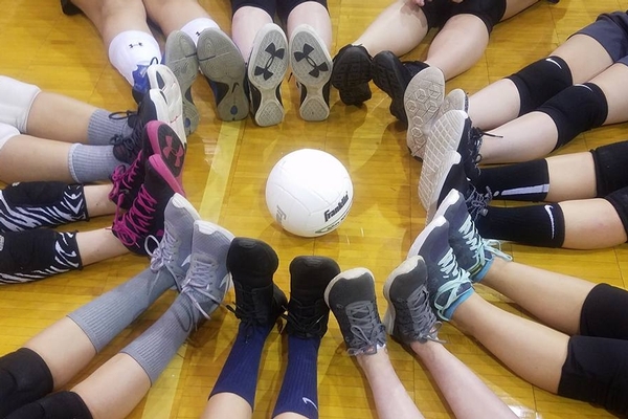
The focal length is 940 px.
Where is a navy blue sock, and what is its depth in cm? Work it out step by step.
Location: (243, 364)
Edges: (233, 393), (255, 326)
Size in pixels = √((255 − 233)² + (393 − 326)²) = 71 px
Real size ≈ 14.7 cm
Distance from the camera = focal length × real size / size in pixels = 940 × 14.7 / 71 = 194.6 cm
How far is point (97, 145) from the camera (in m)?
2.338
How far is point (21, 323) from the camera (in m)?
2.106
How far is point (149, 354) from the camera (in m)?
1.962
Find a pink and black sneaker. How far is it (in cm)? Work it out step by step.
Location: (148, 208)
Edges: (131, 250), (165, 162)
Size in pixels = √((165 − 131)² + (250 − 162)²) = 94 px
Real size ≈ 21.1 cm
Distance from the camera = focal length × real size / size in pixels = 940 × 21.1 / 94 = 211.0 cm
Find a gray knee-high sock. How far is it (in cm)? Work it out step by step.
Location: (120, 306)
Edges: (84, 331), (167, 273)
Size in pixels = √((167 − 84)² + (331 − 273)²) = 101 px
Real size ≈ 21.9 cm
Distance from the camera = focal length × real size / size in pixels = 940 × 21.9 / 101 = 203.8 cm
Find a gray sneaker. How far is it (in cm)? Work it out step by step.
Location: (207, 268)
Edges: (197, 324), (212, 223)
Size in pixels = √((212 − 197)² + (324 − 223)²) = 102 px
Real size ≈ 22.0 cm
Distance from the camera = focal length × real size / size in pixels = 940 × 22.0 / 102 = 202.7 cm
